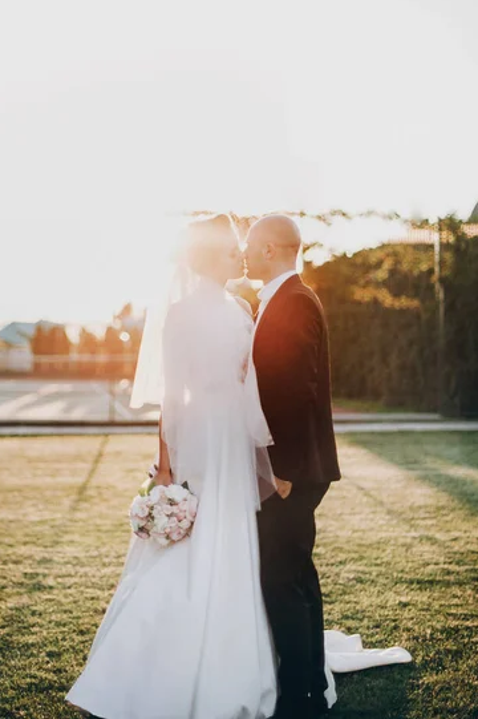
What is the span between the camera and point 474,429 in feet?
52.6

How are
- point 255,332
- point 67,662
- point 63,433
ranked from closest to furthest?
1. point 255,332
2. point 67,662
3. point 63,433

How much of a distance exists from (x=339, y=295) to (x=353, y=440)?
35.6ft

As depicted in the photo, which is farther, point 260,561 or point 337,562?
point 337,562

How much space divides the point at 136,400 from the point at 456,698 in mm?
1896

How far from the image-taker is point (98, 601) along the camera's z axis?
5.21 meters

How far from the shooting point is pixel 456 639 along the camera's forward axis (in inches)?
178

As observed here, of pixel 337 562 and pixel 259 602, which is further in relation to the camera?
pixel 337 562

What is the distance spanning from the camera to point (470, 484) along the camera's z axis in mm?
9668

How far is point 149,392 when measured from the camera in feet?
11.7

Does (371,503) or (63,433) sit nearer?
(371,503)

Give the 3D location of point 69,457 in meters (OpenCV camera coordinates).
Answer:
(-2.36, 1.37, 12.05)

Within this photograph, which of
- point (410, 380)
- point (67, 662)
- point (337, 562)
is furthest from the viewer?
point (410, 380)

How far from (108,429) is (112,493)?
7304 mm

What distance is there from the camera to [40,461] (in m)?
11.6

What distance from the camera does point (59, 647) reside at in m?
4.41

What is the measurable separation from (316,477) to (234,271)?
890mm

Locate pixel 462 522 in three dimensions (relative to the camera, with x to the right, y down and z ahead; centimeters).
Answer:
(194, 142, 754)

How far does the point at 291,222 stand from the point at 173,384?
2.61 feet

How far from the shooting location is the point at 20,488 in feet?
30.8

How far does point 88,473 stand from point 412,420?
30.2ft

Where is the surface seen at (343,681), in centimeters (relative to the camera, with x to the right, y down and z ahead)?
(48, 148, 399)

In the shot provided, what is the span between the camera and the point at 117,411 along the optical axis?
21.0 metres
